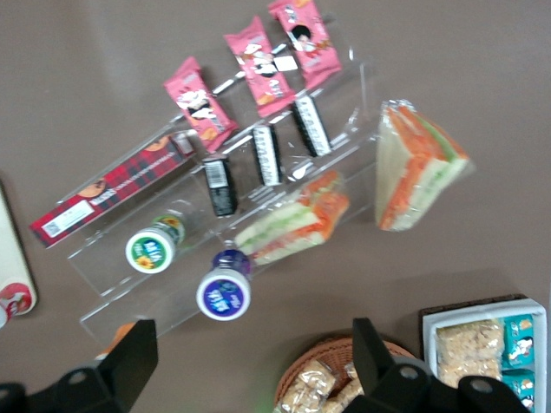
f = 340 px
Q1. Is the snack basket at [331, 380] more distant from the camera than 90 cm? (yes/no)
A1. No.

Q2. Which sits further from the lens, the point at [59, 222] or the point at [469, 391]?
A2. The point at [59, 222].

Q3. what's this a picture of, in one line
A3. A gripper's view down onto a table with packaged snacks and sandwiches set out around a clear tray, a basket and a bin.

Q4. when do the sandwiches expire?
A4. Can't tell from the photo.

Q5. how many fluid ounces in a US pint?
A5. A US pint is 16 US fluid ounces.

Q6. Is the purple-capped bottle at [223, 293] out past 24 cm from the camera? (yes/no)
A6. Yes.

Q7. Depth of the point at [42, 25] from the viewer?
A7. 50.1 cm.

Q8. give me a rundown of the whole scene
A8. A clear divided tray sits on a brownish-grey surface, holding pink snack packets, small black packs, a red plaid box, two round-lidded containers and a wrapped sandwich, with another wrapped sandwich at its right side. At the lower right there's a wicker basket and a light-coloured bin, both with packaged snacks. Black gripper fingers come in from the bottom edge, and part of a white object with red on it shows at the left.

